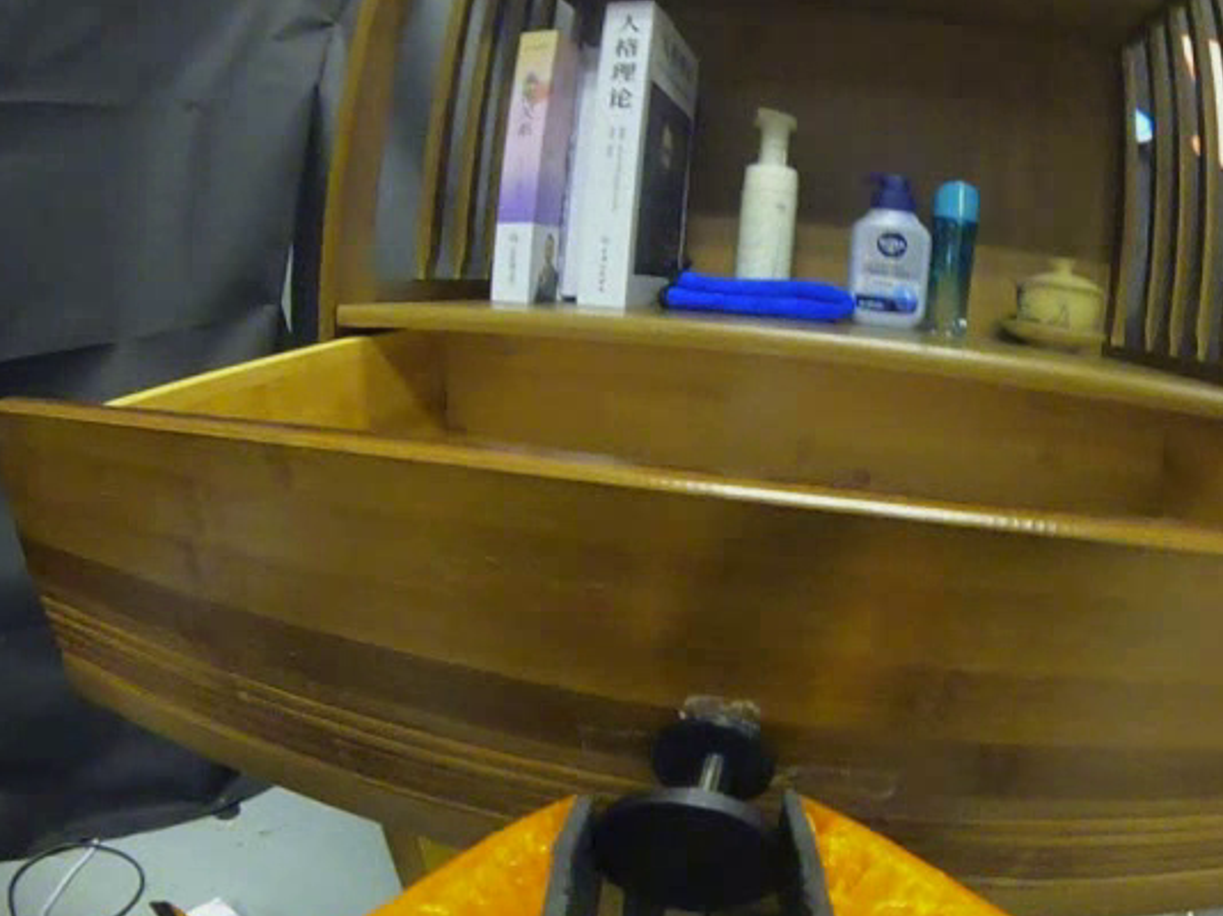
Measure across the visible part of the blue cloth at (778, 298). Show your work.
Physical span ~ 13.5 cm
Edges: (665, 289), (853, 304)
Apparent span = sqrt((853 - 665)**2 + (304 - 289)**2) = 189 px
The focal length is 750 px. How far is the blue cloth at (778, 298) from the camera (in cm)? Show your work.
Distance = focal length * physical span / apparent span = 750 * 13.5 / 189 = 53.6 cm
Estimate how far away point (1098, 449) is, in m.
0.408
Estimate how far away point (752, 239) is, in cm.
56.1
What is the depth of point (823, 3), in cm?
55.9
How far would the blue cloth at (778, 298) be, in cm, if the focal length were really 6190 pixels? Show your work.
Distance = focal length * physical span / apparent span = 6190 * 13.5 / 189 = 442.1 cm
